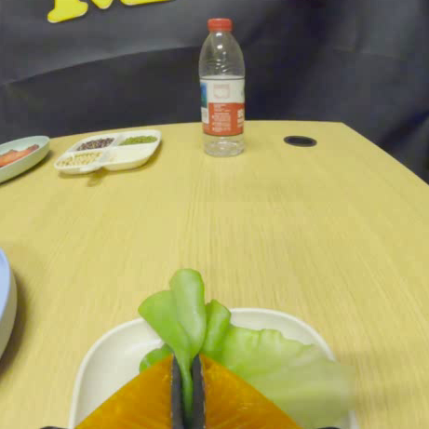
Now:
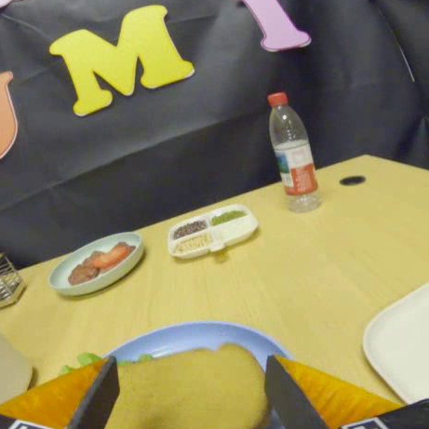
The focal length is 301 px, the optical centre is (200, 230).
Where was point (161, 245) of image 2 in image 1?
[60, 154]
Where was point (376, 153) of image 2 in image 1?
[358, 126]
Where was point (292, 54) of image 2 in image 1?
[301, 2]
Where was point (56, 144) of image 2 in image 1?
[22, 46]
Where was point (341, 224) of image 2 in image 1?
[235, 180]
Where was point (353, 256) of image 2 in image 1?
[204, 219]
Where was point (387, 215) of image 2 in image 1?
[301, 187]
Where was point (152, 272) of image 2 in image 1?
[33, 180]
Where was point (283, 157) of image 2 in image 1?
[204, 88]
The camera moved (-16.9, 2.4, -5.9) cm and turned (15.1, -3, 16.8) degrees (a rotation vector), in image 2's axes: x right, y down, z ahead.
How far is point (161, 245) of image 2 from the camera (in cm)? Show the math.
In image 1: (60, 154)
Lens distortion: too large to triangulate
Depth by eye ≈ 61.4 cm
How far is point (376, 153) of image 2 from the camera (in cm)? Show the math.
In image 1: (358, 126)
Lens distortion: too large to triangulate
Depth by eye ≈ 81.5 cm
